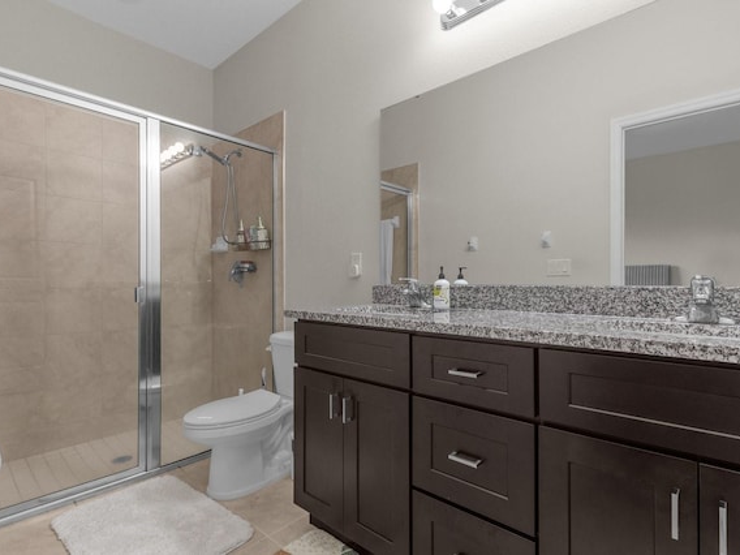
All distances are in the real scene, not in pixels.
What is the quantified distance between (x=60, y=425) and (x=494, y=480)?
2.32 meters

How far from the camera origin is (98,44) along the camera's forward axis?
270 centimetres

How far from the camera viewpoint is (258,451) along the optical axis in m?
2.08

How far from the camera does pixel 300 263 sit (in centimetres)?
254

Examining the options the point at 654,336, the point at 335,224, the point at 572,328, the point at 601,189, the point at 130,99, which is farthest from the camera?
the point at 130,99

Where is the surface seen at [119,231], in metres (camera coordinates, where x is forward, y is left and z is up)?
(2.28, 1.34, 0.25)

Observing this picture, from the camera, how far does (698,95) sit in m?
1.19

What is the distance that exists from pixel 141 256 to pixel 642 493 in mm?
2364

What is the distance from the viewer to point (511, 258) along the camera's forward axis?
1588 millimetres

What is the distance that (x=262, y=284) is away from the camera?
271 cm

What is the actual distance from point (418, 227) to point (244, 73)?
197 centimetres

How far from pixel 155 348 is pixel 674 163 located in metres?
2.48

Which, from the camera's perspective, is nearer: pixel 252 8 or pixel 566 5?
pixel 566 5

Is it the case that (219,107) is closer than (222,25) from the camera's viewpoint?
No

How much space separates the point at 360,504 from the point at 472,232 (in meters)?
1.09

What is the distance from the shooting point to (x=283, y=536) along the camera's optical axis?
1.66 meters

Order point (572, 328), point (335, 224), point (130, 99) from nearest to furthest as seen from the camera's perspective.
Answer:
1. point (572, 328)
2. point (335, 224)
3. point (130, 99)

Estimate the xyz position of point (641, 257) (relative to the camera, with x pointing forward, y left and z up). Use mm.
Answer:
(1278, -848, 63)

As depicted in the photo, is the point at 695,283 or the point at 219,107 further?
the point at 219,107

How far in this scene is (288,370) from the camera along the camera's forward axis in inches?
88.9

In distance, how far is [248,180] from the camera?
271cm

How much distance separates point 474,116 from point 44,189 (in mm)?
2149

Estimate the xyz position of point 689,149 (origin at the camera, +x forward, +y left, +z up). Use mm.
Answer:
(1197, -940, 377)
